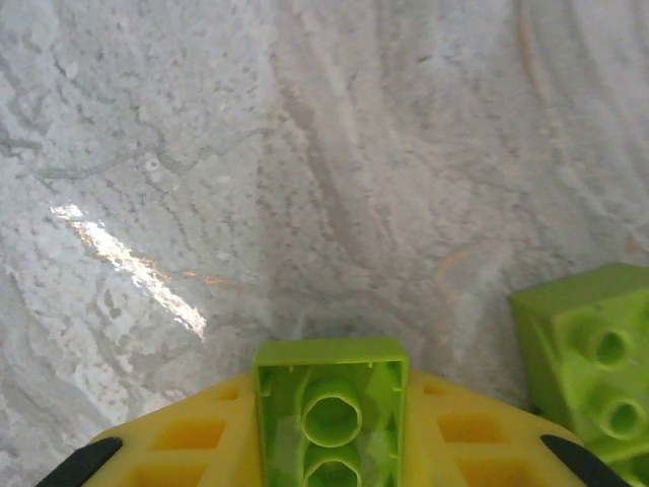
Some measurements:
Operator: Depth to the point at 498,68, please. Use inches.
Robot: 3.7
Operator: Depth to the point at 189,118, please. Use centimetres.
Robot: 9.3
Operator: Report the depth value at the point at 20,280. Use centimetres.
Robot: 9.6
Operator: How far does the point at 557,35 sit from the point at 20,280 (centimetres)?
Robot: 14.3
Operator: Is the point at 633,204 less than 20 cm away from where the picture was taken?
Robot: Yes.
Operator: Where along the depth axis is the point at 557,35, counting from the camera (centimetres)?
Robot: 9.5
